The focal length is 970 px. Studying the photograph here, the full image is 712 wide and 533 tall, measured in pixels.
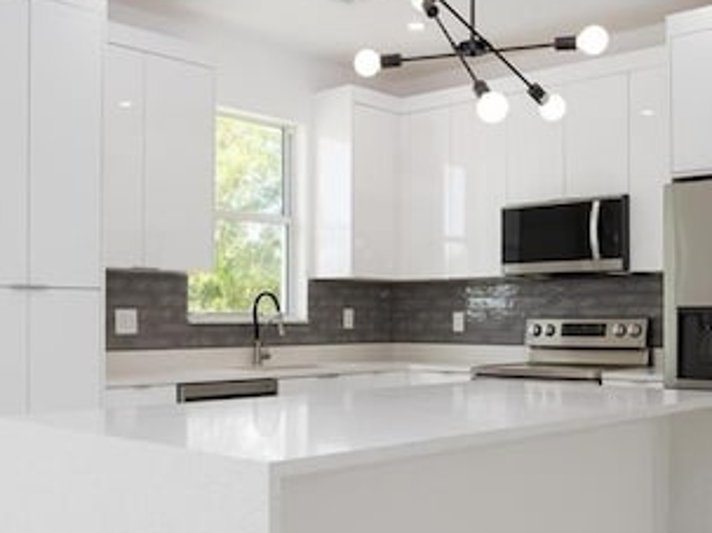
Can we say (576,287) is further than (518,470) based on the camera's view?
Yes

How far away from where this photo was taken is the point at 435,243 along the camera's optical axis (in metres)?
5.53

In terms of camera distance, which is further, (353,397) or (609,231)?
(609,231)

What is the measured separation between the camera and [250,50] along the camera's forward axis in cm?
526

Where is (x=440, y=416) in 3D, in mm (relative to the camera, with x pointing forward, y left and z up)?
(2338, -204, -366)

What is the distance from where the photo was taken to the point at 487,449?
8.49ft

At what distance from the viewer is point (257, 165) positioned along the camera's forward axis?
5.40 metres

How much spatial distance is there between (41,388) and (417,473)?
1865mm

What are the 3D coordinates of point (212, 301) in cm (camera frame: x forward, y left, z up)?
(511, 76, -19)

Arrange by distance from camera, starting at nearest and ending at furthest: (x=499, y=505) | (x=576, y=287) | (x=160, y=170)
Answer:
(x=499, y=505), (x=160, y=170), (x=576, y=287)

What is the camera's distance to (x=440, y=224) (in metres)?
5.50

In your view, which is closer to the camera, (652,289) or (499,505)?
(499,505)

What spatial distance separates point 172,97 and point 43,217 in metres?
1.02

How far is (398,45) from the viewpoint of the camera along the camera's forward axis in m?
5.41

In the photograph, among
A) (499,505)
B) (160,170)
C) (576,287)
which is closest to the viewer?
(499,505)

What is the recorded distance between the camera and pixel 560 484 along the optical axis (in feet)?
9.38

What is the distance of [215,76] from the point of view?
15.3 feet

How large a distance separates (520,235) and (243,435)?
333 cm

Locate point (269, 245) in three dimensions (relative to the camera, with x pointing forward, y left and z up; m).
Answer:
(5.45, 0.49, 0.12)

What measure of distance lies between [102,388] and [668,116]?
2.69m

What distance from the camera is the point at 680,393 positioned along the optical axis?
311 cm

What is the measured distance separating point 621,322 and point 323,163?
186 cm

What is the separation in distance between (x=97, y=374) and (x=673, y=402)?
7.27ft
